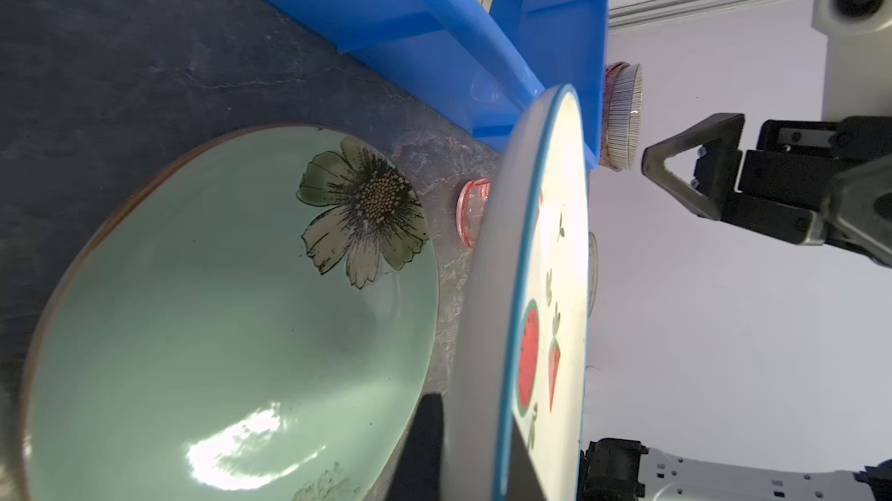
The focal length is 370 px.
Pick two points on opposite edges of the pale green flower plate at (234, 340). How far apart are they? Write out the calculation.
Physical span ≈ 19.2 cm
Edge pixels: (36, 333), (433, 333)
Span in pixels = 433 - 36 = 397 px
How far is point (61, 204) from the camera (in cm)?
12.3
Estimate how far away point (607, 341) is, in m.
0.75
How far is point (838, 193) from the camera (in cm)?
14.0
